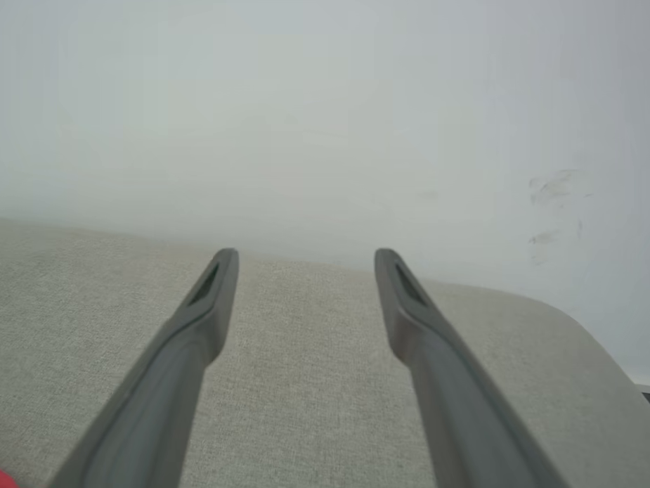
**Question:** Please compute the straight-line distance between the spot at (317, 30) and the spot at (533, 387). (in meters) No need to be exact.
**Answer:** About 0.53 meters

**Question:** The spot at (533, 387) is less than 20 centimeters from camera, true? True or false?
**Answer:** False

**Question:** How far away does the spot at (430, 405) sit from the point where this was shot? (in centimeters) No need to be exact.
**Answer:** About 7 centimeters

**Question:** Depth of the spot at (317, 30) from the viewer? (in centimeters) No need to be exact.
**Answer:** About 51 centimeters

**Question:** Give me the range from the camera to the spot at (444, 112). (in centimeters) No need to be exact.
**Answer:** About 54 centimeters

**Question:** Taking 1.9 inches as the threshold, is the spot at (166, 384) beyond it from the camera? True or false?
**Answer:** True

